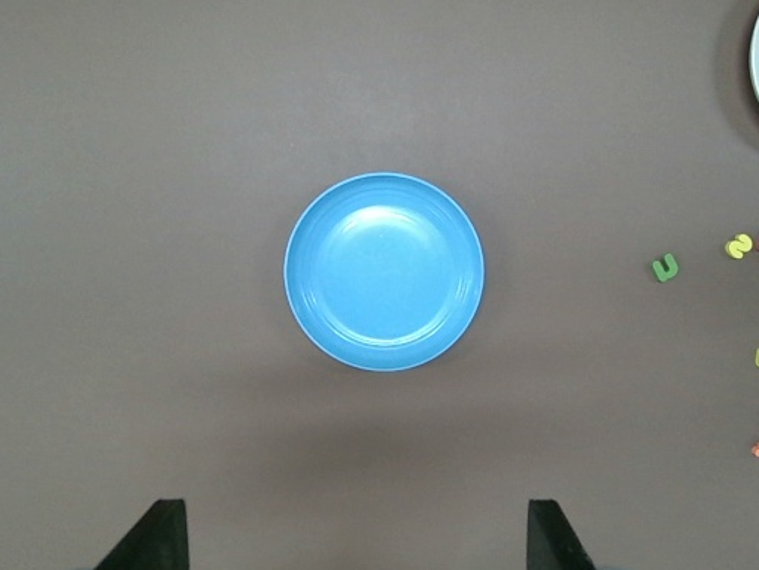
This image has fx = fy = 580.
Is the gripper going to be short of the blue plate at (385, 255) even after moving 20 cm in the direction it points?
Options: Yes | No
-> Yes
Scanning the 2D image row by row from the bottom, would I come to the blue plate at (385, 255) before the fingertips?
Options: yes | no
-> no
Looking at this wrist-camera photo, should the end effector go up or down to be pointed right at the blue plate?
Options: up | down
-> up
